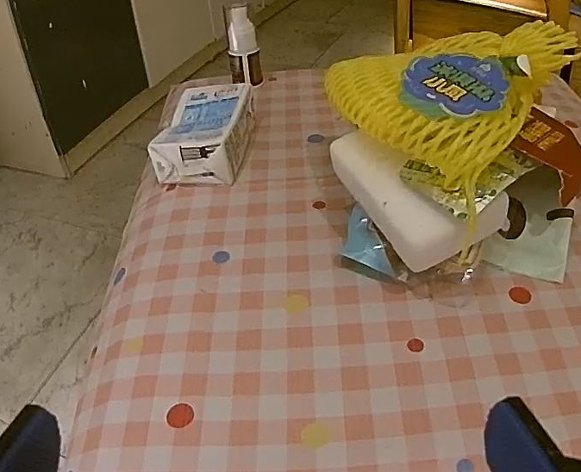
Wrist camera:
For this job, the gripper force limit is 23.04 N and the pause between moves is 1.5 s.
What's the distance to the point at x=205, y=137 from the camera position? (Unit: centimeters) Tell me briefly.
The point at x=205, y=137 sits 40.4 centimetres from the camera.
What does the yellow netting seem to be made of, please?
Plastic mesh
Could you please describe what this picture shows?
A table with a pink checked cover holds a white packet, a small bottle, and a pile of items including a white block and a yellow net with a blue label.
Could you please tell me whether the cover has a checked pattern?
Yes, it does.
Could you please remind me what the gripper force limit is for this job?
The gripper force limit is 23.04 N.
